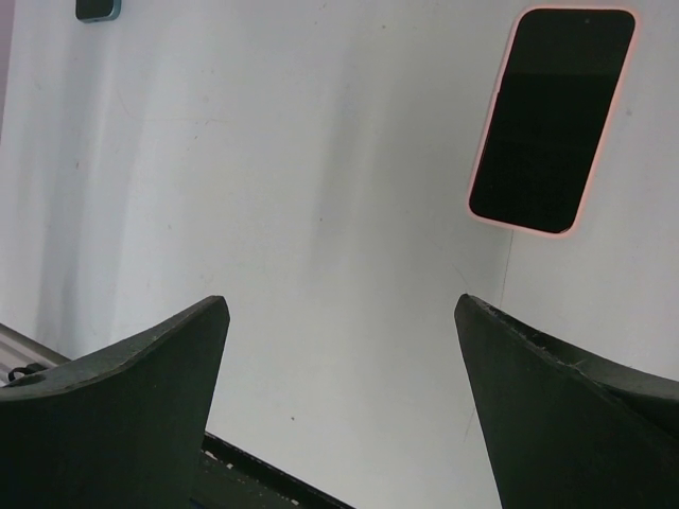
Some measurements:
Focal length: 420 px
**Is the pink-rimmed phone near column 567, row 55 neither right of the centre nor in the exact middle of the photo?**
no

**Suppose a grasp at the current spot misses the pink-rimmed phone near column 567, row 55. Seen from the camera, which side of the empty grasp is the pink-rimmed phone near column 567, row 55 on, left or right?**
right

